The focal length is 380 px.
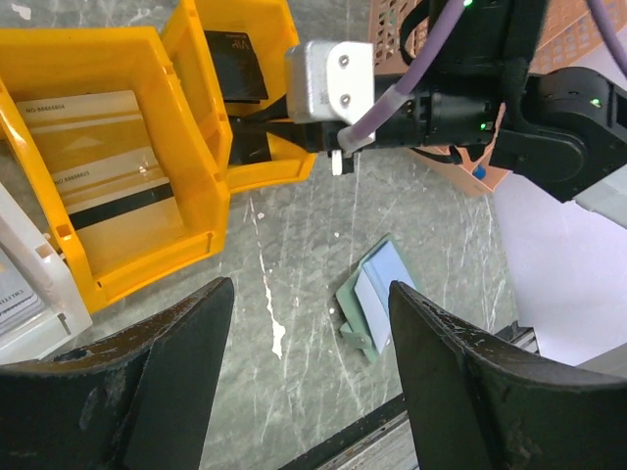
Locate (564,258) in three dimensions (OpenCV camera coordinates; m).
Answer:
(0.504, 0.043, 0.758)

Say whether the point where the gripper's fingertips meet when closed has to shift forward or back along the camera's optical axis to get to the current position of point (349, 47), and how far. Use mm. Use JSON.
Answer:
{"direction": "forward", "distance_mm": 58}

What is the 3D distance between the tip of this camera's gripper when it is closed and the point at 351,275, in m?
0.331

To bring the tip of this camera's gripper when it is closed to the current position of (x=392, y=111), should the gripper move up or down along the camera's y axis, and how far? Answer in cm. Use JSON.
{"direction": "up", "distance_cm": 8.0}

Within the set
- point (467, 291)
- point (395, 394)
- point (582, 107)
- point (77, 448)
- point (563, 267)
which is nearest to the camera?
point (77, 448)

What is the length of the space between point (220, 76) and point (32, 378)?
1.242 ft

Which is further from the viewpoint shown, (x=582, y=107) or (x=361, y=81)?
(x=582, y=107)

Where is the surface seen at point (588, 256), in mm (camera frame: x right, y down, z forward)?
(529, 36, 728)

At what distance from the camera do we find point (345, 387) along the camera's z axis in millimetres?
451

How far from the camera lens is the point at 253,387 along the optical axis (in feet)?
1.230

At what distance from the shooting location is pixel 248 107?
415 millimetres

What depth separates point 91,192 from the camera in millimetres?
291

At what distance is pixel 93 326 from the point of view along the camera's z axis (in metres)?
0.295

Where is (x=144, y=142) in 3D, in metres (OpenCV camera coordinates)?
(-0.142, -0.080, 0.322)

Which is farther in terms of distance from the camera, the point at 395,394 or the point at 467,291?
the point at 467,291

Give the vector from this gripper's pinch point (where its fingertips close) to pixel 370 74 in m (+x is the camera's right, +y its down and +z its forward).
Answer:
(0.032, -0.112, 0.069)

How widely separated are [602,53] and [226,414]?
843mm

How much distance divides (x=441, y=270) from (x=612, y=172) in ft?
1.298

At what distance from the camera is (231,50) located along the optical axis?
390 millimetres

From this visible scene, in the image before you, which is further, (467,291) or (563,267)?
(563,267)

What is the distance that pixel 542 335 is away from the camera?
810mm

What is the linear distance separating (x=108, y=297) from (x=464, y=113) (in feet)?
0.942

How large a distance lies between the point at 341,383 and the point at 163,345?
0.401 meters

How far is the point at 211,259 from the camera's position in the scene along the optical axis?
1.209 feet

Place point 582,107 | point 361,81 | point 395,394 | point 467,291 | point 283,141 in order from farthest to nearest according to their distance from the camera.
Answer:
point 467,291 → point 395,394 → point 283,141 → point 582,107 → point 361,81

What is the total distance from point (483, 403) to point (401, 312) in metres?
0.060

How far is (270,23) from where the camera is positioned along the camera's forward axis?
374 mm
